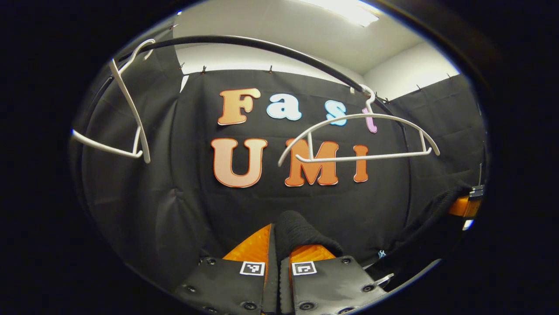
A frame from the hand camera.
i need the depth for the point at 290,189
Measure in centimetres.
80.2 cm
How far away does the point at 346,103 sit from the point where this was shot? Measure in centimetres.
97.7 cm
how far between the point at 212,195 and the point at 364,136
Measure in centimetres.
114.6 cm
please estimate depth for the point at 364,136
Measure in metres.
0.895 m
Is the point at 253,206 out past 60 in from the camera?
nope
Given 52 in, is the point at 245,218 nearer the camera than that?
yep
